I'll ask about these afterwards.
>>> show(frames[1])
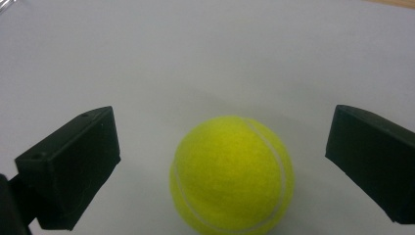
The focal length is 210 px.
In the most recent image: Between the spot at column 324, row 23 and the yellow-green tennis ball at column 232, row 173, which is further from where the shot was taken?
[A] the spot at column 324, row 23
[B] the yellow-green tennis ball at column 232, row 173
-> A
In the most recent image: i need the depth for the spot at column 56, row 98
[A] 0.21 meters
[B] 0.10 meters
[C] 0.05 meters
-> A
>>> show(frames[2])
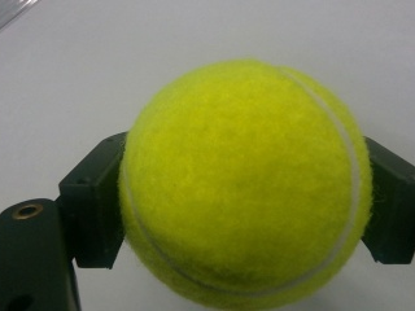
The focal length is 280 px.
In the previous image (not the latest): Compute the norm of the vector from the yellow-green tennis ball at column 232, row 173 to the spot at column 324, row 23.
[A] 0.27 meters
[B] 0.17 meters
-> B
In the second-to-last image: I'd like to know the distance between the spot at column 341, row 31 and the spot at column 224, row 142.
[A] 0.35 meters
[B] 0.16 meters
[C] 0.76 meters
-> B
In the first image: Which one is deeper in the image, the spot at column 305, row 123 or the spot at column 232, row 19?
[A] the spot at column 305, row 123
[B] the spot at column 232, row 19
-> B
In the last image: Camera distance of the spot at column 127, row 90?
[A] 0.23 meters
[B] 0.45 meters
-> A
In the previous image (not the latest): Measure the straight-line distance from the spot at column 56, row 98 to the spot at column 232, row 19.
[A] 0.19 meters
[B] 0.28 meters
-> A
